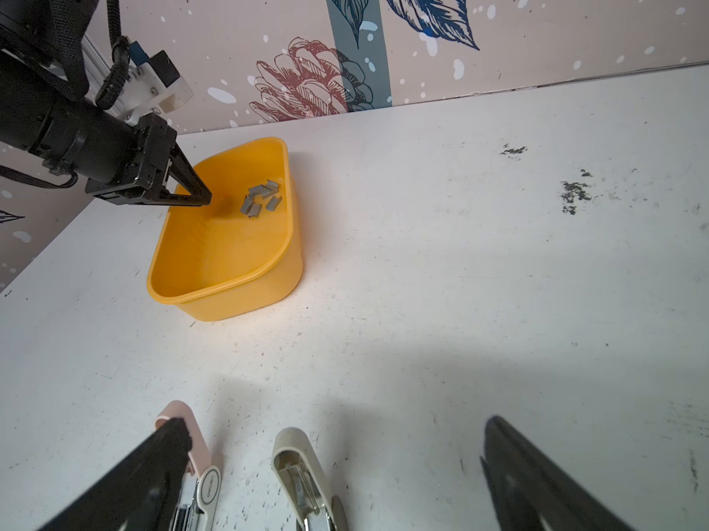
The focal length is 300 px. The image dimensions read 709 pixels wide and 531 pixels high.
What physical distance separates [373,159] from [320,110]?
23.9 centimetres

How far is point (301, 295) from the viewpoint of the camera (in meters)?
0.325

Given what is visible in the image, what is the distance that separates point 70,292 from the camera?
1.386 feet

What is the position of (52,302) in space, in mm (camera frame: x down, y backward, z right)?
(52, -417, -451)

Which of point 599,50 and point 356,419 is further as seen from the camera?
point 599,50

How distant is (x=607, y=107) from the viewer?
1.284ft

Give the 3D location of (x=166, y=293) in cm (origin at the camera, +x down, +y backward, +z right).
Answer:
(2.7, -30.2, -19.8)

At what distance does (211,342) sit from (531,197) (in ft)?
1.234

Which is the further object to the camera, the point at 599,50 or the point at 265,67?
the point at 265,67

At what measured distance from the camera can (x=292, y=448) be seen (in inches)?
6.95

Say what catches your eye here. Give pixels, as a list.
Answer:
- pink stapler (198,441)

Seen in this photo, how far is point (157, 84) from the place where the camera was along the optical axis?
0.935 feet

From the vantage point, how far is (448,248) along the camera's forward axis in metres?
0.321

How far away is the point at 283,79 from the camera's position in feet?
1.876

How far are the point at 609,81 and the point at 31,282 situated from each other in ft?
3.006

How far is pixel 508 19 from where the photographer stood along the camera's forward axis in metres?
0.438

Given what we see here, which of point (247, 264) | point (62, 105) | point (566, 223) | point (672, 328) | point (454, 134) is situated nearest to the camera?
point (62, 105)

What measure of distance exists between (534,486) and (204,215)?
46.1 cm
